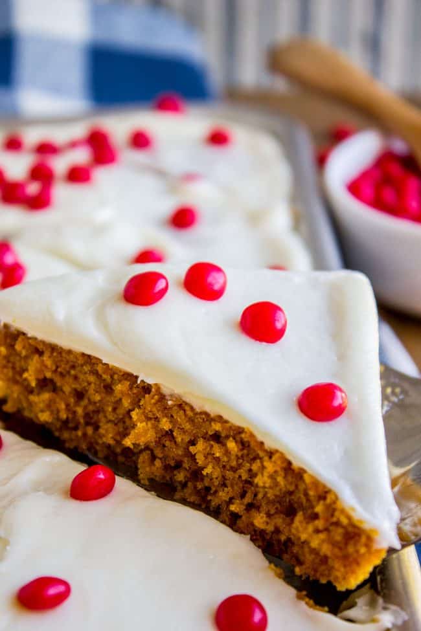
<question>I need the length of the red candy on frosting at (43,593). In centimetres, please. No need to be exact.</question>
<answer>~1 centimeter.</answer>
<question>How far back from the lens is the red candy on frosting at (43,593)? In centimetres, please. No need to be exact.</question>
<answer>~23 centimeters.</answer>
